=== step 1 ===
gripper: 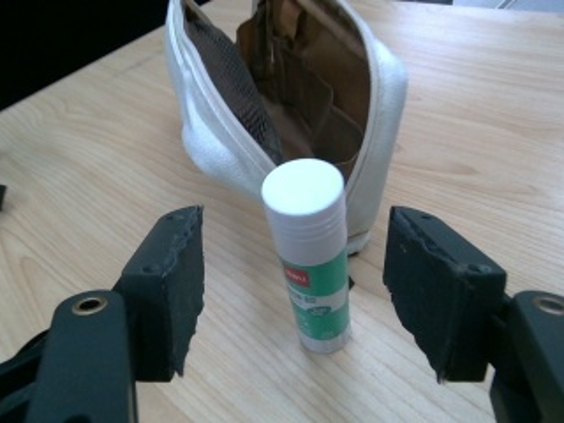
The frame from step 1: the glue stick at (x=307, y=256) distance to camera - 124 mm
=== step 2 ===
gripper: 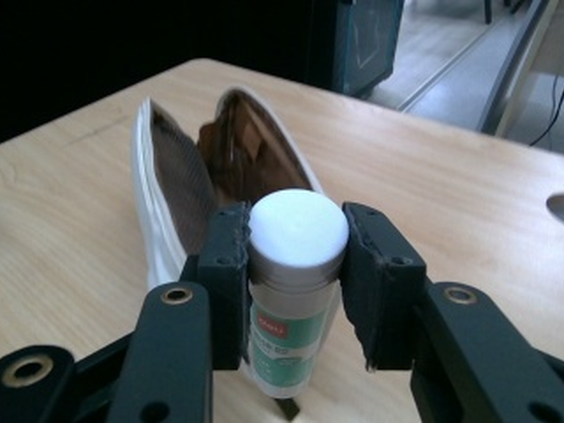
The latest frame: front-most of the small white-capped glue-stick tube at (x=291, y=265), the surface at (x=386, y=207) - the small white-capped glue-stick tube at (x=291, y=265)
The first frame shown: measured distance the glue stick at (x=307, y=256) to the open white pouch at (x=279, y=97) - 237 mm
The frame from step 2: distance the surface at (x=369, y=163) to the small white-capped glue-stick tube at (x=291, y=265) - 325 mm
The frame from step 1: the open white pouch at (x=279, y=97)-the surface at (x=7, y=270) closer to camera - the surface at (x=7, y=270)
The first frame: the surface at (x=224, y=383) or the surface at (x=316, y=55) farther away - the surface at (x=316, y=55)
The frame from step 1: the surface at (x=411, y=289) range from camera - 90 mm
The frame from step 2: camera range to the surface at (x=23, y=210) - 348 mm
